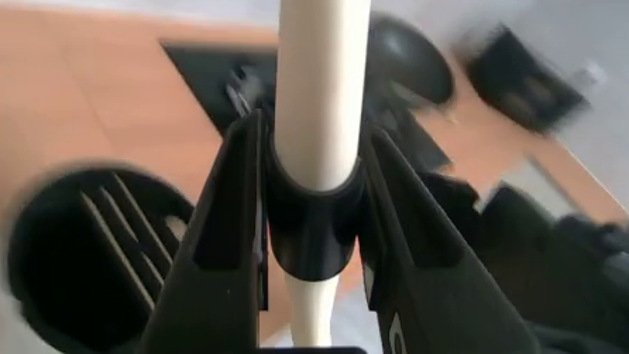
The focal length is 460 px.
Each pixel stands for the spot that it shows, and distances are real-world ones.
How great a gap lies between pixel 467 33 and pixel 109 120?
151.4 centimetres

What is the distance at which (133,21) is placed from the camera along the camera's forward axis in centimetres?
75.5

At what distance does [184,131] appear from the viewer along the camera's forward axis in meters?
0.677

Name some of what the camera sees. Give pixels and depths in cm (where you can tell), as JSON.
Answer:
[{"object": "block", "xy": [92, 264], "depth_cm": 25.7}, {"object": "white handle", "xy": [320, 35]}]

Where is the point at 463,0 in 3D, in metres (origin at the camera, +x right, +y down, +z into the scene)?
(0.473, -0.566, 1.486)

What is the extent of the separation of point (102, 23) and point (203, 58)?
0.624 ft

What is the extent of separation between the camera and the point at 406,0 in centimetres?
127.6

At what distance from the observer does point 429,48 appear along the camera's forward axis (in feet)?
3.730

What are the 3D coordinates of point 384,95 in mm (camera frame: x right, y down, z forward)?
(155, -186, 1055)

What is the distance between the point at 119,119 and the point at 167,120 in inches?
3.14

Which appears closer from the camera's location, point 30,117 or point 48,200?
point 48,200

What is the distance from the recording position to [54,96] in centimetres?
54.5

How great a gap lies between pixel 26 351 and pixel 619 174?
6.656 feet

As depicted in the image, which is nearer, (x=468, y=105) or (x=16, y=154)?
(x=16, y=154)

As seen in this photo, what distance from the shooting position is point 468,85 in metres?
1.679

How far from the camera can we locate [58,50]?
0.597 meters

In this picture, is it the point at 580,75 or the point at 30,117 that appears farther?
the point at 580,75

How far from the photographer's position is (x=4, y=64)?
0.520 metres
